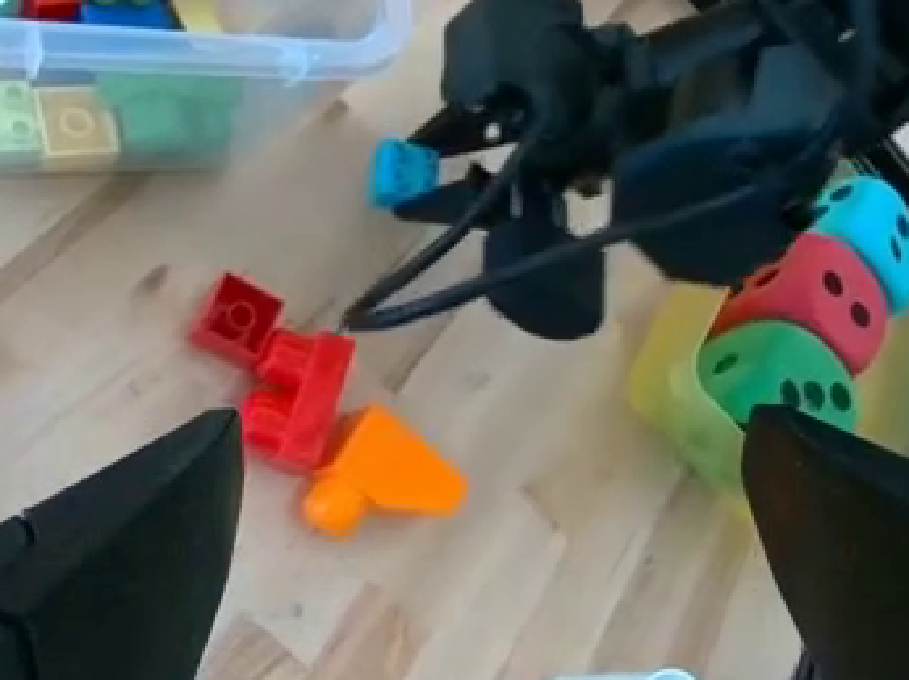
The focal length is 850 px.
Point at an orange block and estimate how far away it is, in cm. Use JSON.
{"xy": [392, 476], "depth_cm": 39.7}
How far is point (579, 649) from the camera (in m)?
0.458
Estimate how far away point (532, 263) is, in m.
0.353
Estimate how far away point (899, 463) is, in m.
0.087
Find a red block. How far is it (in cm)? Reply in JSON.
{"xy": [818, 292], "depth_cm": 52.2}
